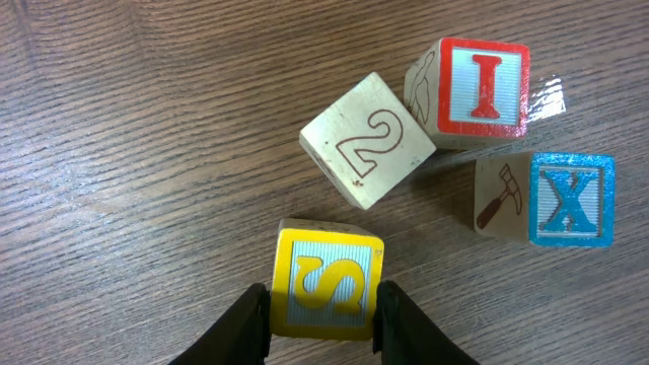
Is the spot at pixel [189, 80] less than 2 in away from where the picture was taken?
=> no
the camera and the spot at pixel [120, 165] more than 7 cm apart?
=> yes
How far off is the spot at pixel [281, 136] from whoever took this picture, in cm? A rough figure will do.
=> 12 cm
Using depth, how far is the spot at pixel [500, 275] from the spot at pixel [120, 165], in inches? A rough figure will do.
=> 6 in
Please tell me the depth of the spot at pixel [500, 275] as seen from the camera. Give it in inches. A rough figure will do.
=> 5 in
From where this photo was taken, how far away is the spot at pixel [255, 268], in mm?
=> 122 mm
